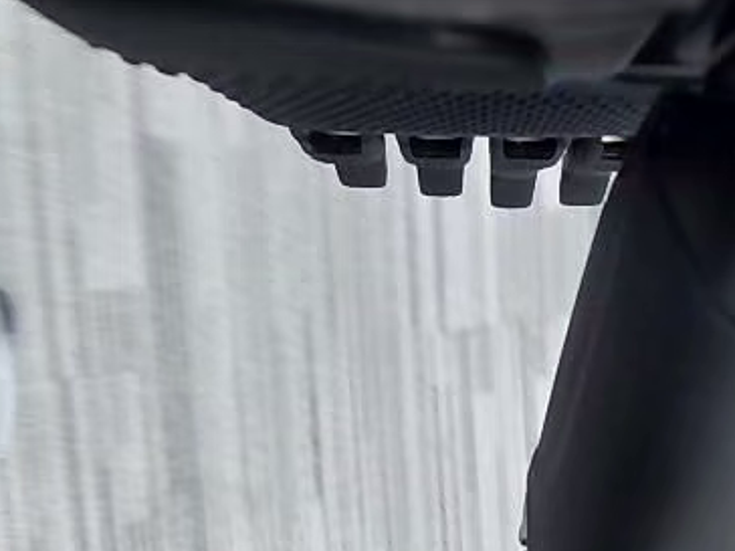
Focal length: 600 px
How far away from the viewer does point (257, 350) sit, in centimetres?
67.0 cm

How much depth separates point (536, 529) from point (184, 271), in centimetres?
57.3 cm

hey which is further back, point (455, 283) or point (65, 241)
point (455, 283)

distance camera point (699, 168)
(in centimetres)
4.3 cm

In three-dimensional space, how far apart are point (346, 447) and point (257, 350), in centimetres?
15.6 cm

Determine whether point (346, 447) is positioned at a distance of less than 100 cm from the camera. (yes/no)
yes

